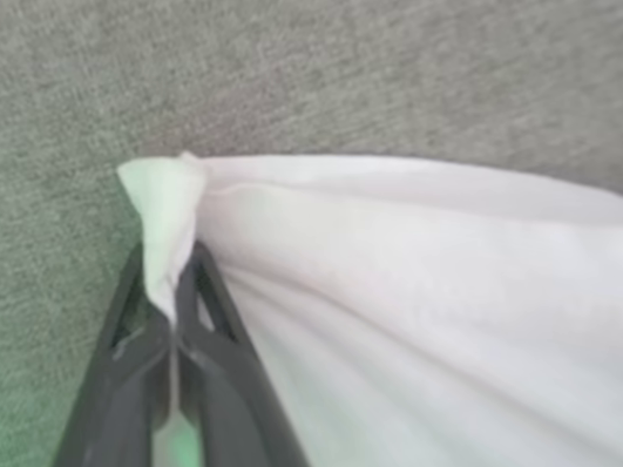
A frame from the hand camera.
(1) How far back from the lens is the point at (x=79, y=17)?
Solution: I'd say 9.9 cm.
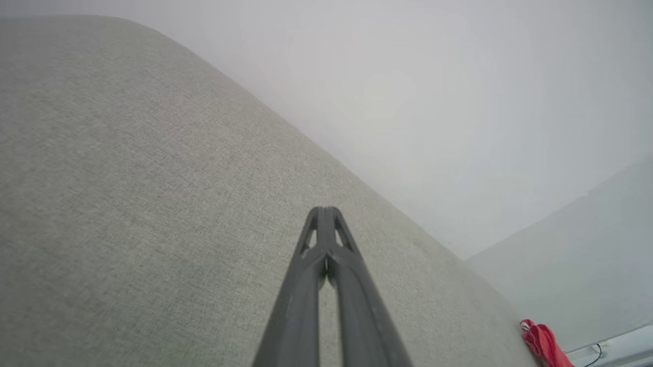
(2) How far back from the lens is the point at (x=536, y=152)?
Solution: I'd say 60.0 cm.
